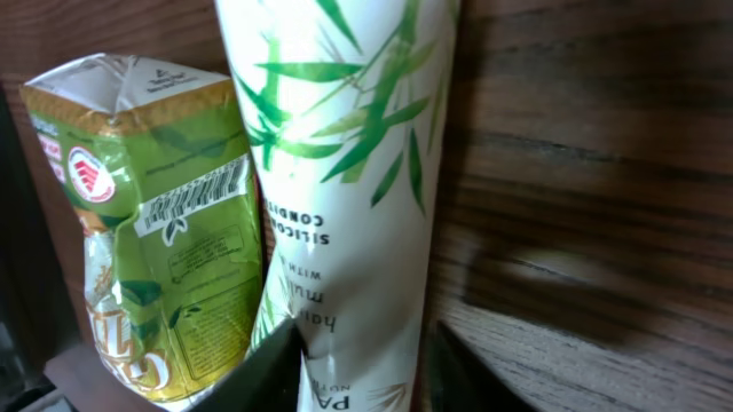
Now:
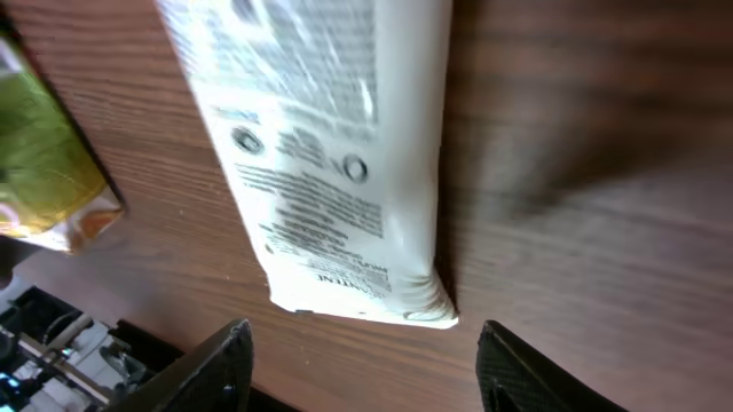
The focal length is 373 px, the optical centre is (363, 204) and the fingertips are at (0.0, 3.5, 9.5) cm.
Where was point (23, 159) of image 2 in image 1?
[204, 298]
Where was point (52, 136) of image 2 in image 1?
[241, 272]
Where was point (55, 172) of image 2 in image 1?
[227, 318]
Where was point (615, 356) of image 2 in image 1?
out of view
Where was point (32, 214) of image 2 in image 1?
[184, 373]
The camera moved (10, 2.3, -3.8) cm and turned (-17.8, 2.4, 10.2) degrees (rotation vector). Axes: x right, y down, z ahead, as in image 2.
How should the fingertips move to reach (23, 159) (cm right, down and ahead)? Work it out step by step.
Same point in image 1: (204, 298)
Lens distortion: small
Without the rotation = (204, 298) rotated by (17.8, -2.4, -10.2) degrees = (201, 209)
Shift in x = 201 - 23 = 178 px
Pixels from centre = 201 - 363 = -162 px
Depth = (focal length * move right - pixels from centre * move ahead) / shift = (373 * 10 - (-162) * (-3.8)) / 178 = (3730 - 615.6) / 178 = 3114.4 / 178 = 17.5 cm
Right of the camera: about -16.2 cm
Down from the camera: about -2.1 cm
From the fingertips = (right, down, depth) - fingertips = (-16.2, -2.1, 17.5) - (0.0, 3.5, 9.5) = (-16.2, -5.6, 8.0) cm
Would closing now pinch that exact spot? no
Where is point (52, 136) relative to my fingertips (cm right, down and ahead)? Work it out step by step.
Same point in image 1: (241, 272)
Lens distortion: small
Without the rotation = (241, 272) rotated by (17.8, -2.4, -10.2) degrees = (229, 178)
Shift in x = 229 - 52 = 177 px
Pixels from centre = 229 - 363 = -134 px
Depth = (focal length * move right - pixels from centre * move ahead) / shift = (373 * 10 - (-134) * (-3.8)) / 177 = (3730 - 509.2) / 177 = 3220.8 / 177 = 18.2 cm
Right of the camera: about -15.4 cm
Down from the camera: about -3.4 cm
From the fingertips = (right, down, depth) - fingertips = (-15.4, -3.4, 18.2) - (0.0, 3.5, 9.5) = (-15.4, -6.9, 8.7) cm
Would closing now pinch that exact spot? no
